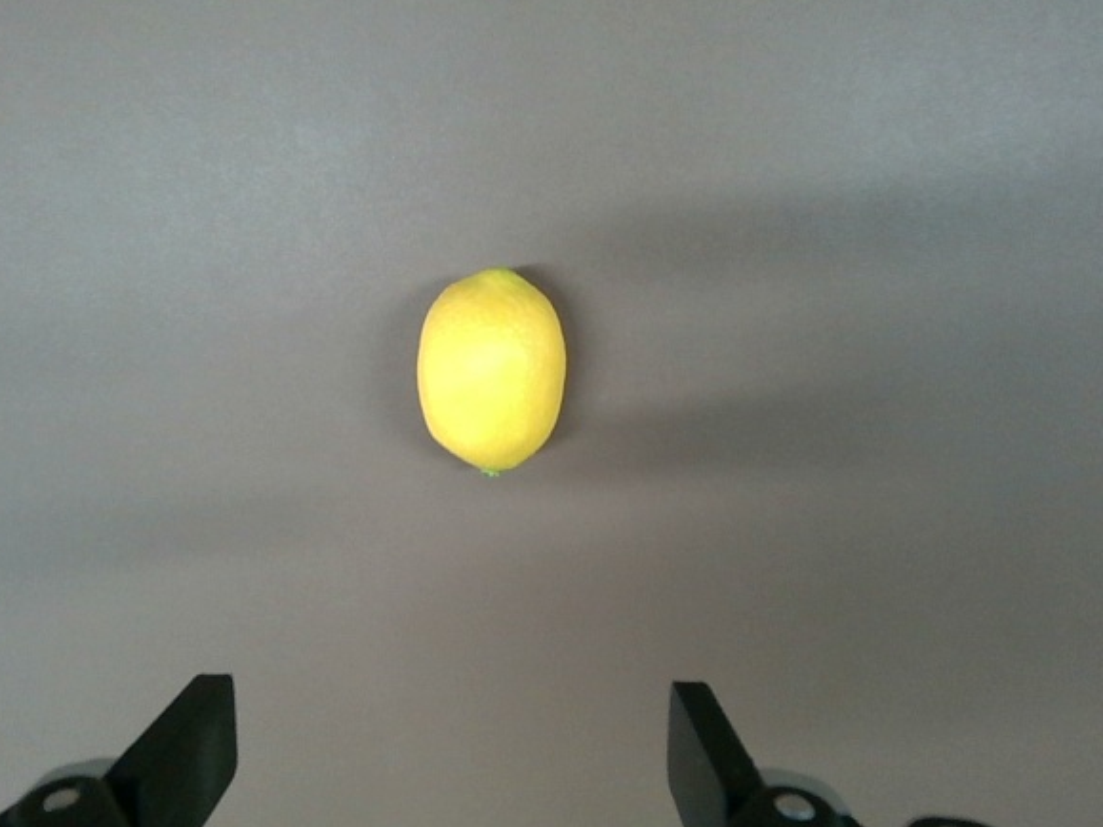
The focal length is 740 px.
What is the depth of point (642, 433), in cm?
35.5
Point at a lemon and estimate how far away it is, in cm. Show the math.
Position in the image: (490, 355)
Edges: (491, 269), (491, 473)
Apparent span = 473 - 269 = 204 px
Physical span: about 8.5 cm
Depth = focal length * physical span / apparent span = 740 * 8.5 / 204 = 30.8 cm
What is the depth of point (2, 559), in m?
0.39
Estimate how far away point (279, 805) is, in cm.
42.6
